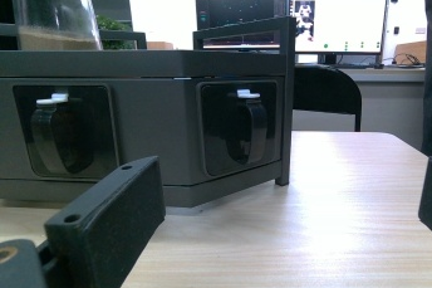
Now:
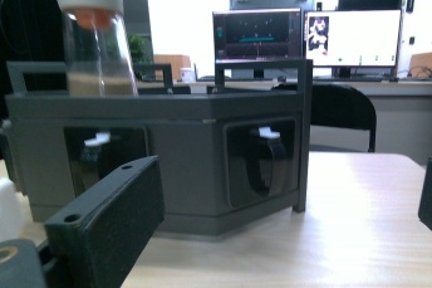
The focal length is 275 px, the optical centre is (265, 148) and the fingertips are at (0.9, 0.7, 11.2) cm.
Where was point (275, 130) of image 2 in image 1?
[255, 91]
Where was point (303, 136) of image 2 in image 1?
[285, 102]
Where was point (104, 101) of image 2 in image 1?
[61, 55]
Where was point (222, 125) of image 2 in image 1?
[196, 83]
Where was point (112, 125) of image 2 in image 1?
[70, 83]
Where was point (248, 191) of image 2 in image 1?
[225, 158]
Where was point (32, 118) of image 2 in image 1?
out of view
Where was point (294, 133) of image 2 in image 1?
[276, 99]
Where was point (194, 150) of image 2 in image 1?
[163, 111]
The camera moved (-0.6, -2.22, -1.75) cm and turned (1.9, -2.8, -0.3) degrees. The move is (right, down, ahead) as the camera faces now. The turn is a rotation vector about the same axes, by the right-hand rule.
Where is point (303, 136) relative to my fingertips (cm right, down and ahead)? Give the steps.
Same point in image 1: (285, 102)
Lens distortion: small
Without the rotation = (285, 102) rotated by (-1.9, 2.8, 0.3) degrees = (299, 111)
Disparity in y = 111 - 136 = -25 px
Pixels from centre = 111 - 148 = -37 px
Depth = (focal length * move down - pixels from centre * move ahead) / disparity = (275 * (-2.22) - (-37) * (-1.75)) / (-25) = (-610.5 - 64.75) / (-25) = -675.25 / (-25) = 27.0 cm
Right of the camera = (x - centre x) * depth / focal length = (303 - 265) * 27.0 / 275 = 3.7 cm
Down from the camera = (y - centre y) * depth / focal length = (136 - 148) * 27.0 / 275 = -1.2 cm
From the fingertips = (right, down, depth) - fingertips = (3.7, -1.2, 27.0) - (0.9, 0.7, 11.2) = (2.8, -1.9, 15.8) cm
Is that point where the fingertips would close? no
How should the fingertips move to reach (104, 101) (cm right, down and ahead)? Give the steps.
Same point in image 1: (61, 55)
Lens distortion: small
Without the rotation = (61, 55) rotated by (-1.9, 2.8, 0.3) degrees = (84, 67)
Disparity in y = 67 - 101 = -34 px
Pixels from centre = 67 - 148 = -81 px
Depth = (focal length * move down - pixels from centre * move ahead) / disparity = (275 * (-2.22) - (-81) * (-1.75)) / (-34) = (-610.5 - 141.75) / (-34) = -752.25 / (-34) = 22.1 cm
Right of the camera ≈ -13.1 cm
Down from the camera ≈ -3.8 cm
From the fingertips = (right, down, depth) - fingertips = (-13.1, -3.8, 22.1) - (0.9, 0.7, 11.2) = (-14.0, -4.5, 10.9) cm
Is that point where the fingertips would close? no
